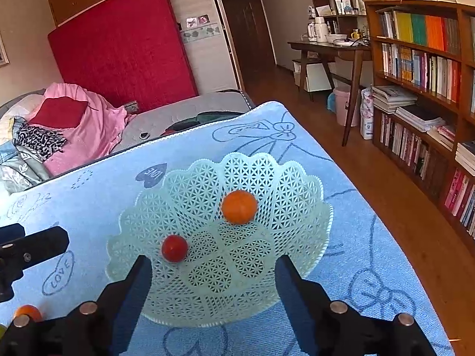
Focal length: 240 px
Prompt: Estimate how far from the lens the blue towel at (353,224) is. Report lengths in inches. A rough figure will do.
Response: The blue towel at (353,224) lies at roughly 9 in from the camera.

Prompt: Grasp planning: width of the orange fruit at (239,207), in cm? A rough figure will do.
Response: The true width of the orange fruit at (239,207) is 4 cm.

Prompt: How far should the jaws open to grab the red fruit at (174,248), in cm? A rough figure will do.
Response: The red fruit at (174,248) is approximately 3 cm in width.

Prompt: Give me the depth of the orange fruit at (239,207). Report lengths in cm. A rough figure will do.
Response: The orange fruit at (239,207) has a depth from the camera of 26 cm.

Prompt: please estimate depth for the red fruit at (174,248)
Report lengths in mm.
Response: Relative to the camera, the red fruit at (174,248) sits at a depth of 248 mm.

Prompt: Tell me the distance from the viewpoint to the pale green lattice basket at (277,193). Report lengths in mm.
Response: From where the picture was taken, the pale green lattice basket at (277,193) is about 265 mm away.

